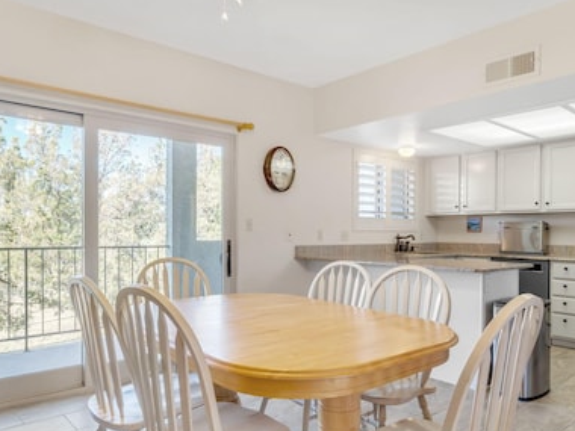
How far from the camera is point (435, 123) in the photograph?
3.72 meters

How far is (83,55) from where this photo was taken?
3.05 meters

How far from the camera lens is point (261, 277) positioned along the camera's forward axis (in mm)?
3860

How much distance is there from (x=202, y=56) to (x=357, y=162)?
195 centimetres

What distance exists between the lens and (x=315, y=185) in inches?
170

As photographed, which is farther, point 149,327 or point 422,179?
point 422,179

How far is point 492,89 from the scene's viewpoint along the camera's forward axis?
2.94 meters

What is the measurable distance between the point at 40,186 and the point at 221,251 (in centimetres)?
139

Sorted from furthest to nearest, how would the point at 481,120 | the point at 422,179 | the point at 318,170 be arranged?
the point at 422,179, the point at 318,170, the point at 481,120

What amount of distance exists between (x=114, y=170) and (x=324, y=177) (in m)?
2.01

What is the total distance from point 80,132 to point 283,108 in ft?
5.79

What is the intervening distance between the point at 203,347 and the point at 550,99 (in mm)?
2895

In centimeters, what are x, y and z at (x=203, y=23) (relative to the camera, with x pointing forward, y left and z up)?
(303, 55, 127)

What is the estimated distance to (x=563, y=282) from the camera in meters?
4.14

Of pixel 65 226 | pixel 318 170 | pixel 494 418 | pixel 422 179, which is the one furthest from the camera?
pixel 422 179

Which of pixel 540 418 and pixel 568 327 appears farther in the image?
pixel 568 327

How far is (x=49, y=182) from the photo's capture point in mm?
2995

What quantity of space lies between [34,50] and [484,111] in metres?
3.12

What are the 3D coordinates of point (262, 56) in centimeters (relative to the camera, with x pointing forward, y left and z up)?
(356, 19, 125)

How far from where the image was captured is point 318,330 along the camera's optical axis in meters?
1.62

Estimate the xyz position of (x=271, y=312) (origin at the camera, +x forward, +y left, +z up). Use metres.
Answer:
(1.99, 0.07, -0.45)

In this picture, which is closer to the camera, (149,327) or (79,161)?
(149,327)

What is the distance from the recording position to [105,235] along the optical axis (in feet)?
10.3
